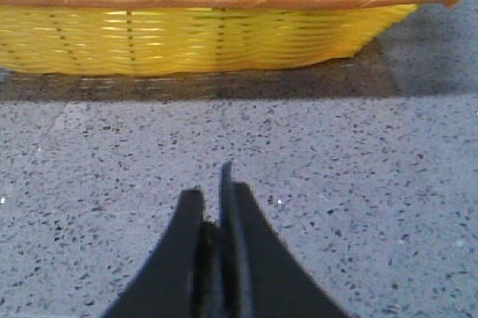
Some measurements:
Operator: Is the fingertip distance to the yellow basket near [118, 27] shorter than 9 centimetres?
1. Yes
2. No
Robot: 2.
